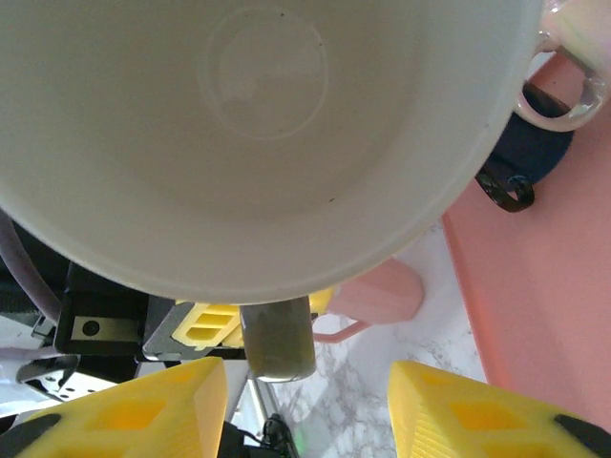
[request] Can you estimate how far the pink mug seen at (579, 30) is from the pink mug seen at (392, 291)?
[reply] 25.1 cm
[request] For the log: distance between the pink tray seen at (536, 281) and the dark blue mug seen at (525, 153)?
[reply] 10.3 cm
